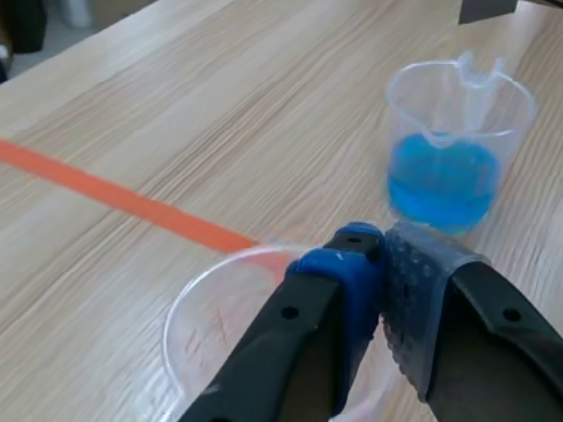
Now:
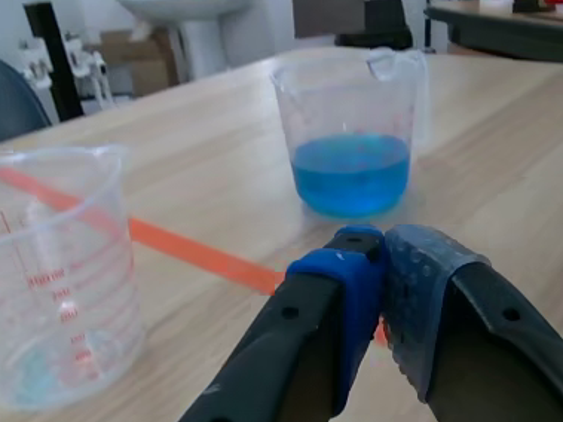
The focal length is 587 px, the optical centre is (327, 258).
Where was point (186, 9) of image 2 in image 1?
out of view
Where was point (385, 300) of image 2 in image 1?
on the gripper
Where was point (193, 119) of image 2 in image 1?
[201, 66]
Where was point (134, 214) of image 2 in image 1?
[226, 222]
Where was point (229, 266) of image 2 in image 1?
hidden
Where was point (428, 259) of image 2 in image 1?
on the gripper
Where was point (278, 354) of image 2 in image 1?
on the gripper
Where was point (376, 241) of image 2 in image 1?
on the gripper
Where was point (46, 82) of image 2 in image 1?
out of view
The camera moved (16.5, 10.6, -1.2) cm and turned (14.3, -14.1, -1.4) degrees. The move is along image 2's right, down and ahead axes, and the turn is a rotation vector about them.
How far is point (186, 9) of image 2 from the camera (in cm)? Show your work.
Match in image 1: out of view, so can't triangulate
Estimated depth ≈ 232.8 cm
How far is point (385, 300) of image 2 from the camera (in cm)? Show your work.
Match in image 1: it moves with the camera, so can't triangulate
Estimated depth ≈ 12.1 cm
